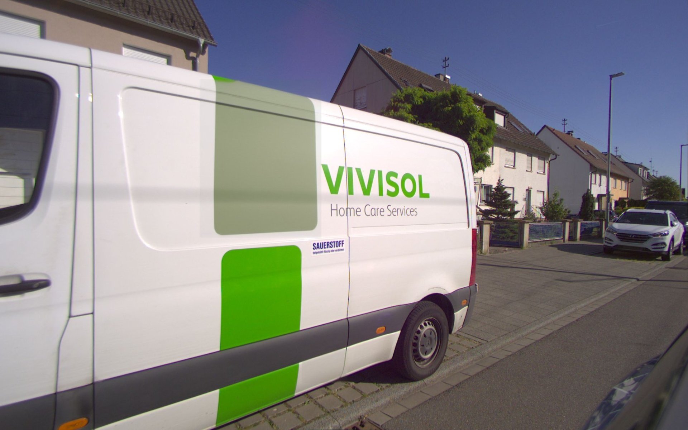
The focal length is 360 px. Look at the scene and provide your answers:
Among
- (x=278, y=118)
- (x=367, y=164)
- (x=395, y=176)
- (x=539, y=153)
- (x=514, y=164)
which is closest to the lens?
(x=278, y=118)

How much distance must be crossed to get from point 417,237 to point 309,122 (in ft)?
4.35

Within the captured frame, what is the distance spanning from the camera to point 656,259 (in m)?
11.4

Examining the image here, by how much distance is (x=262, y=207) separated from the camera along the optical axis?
2143 mm

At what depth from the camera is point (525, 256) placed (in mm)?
10635

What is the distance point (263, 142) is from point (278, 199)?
0.35 metres

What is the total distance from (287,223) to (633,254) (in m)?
14.9

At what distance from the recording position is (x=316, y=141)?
249 centimetres

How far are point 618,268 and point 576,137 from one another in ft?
140

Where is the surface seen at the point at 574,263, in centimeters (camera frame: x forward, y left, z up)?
(995, -659, -140)

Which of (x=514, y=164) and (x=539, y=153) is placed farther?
(x=539, y=153)

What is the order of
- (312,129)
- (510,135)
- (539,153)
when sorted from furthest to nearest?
(539,153), (510,135), (312,129)

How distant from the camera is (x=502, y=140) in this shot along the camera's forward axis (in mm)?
24035

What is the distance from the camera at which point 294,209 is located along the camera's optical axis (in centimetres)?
228

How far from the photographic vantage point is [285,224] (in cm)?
228

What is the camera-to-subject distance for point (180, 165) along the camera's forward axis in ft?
6.20

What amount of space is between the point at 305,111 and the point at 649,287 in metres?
8.53

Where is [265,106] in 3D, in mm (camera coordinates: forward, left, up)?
(2185, 455, 617)

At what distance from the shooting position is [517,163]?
25.7 meters

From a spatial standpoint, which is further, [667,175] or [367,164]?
[667,175]

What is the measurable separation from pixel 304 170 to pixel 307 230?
15.0 inches

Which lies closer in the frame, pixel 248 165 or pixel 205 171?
pixel 205 171

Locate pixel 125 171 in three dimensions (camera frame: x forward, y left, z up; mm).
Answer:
(1712, 1031, 185)
